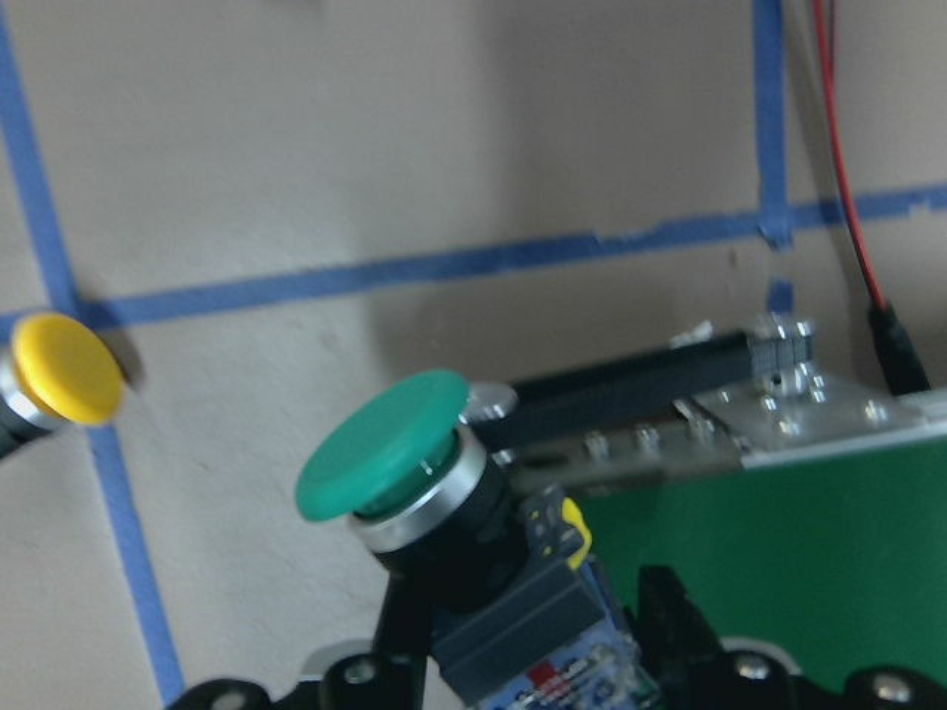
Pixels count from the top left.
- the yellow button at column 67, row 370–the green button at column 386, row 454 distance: 131 mm.
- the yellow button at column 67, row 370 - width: 35 mm.
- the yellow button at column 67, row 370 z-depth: 204 mm.
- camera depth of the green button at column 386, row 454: 127 mm.
